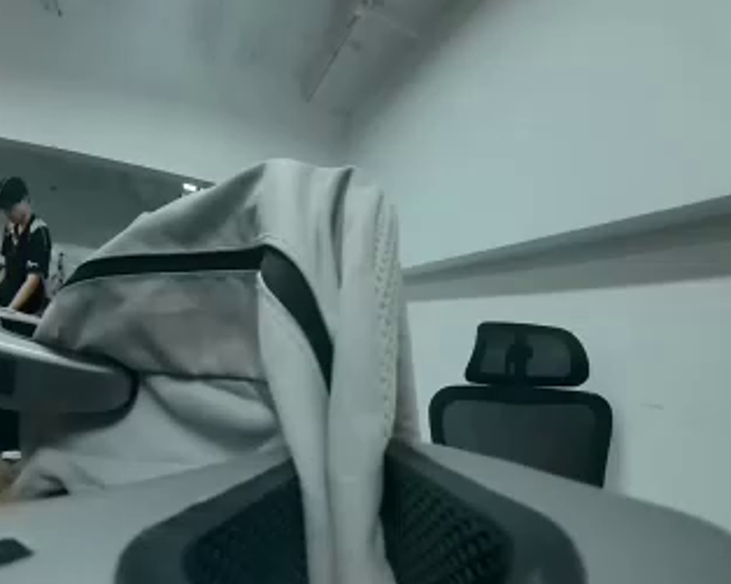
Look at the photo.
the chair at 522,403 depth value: 3 feet
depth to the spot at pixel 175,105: 7 feet
